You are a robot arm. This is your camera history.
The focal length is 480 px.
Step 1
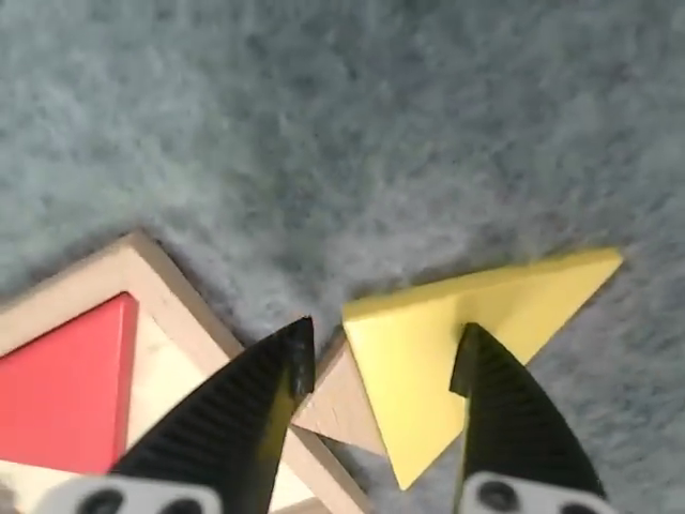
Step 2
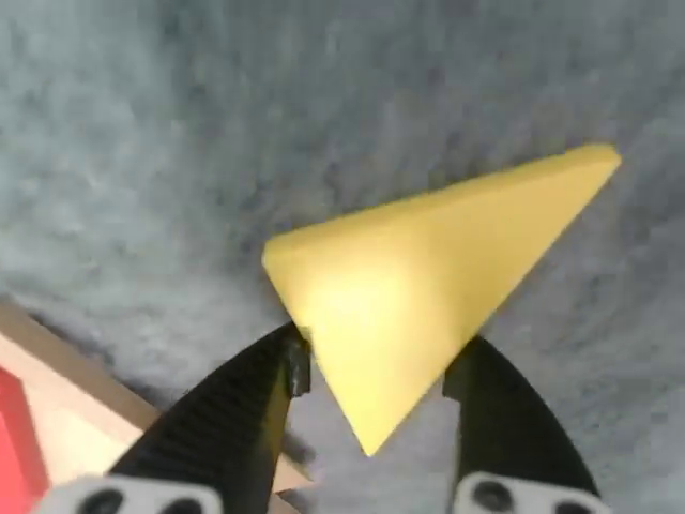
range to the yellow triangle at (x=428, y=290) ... 107 mm
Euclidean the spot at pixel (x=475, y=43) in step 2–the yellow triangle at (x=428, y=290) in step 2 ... 50 mm
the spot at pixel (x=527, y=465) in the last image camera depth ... 81 mm
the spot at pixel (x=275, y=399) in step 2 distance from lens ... 103 mm
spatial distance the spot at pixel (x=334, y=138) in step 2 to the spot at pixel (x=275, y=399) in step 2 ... 56 mm
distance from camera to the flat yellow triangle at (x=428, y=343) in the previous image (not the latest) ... 123 mm
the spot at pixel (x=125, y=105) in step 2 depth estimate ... 90 mm
